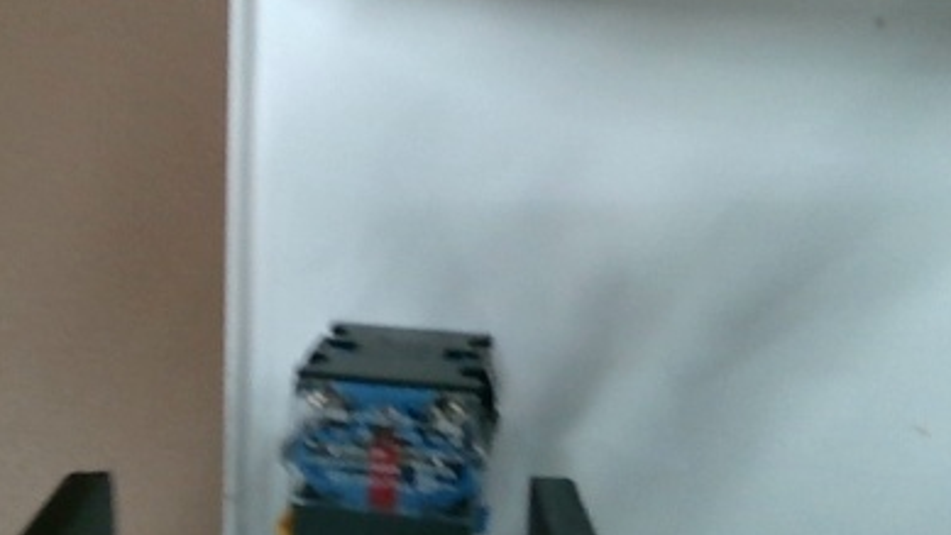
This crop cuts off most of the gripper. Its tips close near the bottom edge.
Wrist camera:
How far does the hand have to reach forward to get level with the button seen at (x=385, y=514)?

roughly 0.6cm

